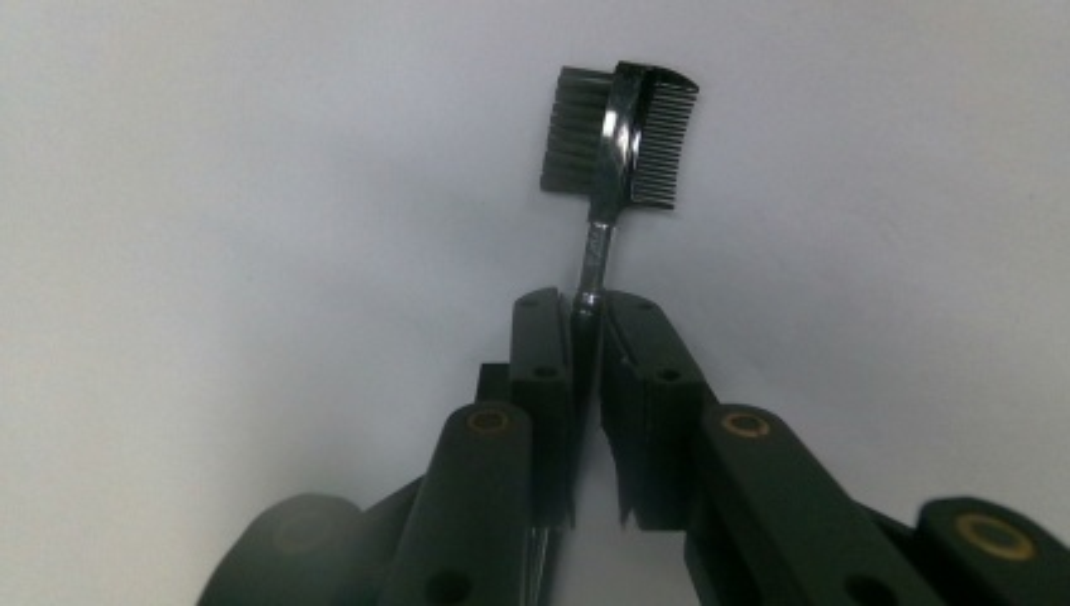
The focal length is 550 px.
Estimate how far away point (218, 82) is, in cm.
11.1
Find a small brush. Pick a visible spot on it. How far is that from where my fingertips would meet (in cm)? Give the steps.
Where the fingertips would meet: pixel (577, 333), depth ≈ 11.2 cm
Small brush: pixel (622, 109), depth ≈ 8.8 cm
Forward = object depth - fingertip depth = 8.8 - 11.2 = -2.4 cm
Right of the fingertips ≈ 0.5 cm
Down from the fingertips ≈ -3.7 cm
Total distance = √(forward² + right² + down²) = √((-2.4)² + 0.5² + (-3.7)²) = 4.4 cm
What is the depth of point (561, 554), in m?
0.116
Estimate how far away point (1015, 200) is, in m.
0.097
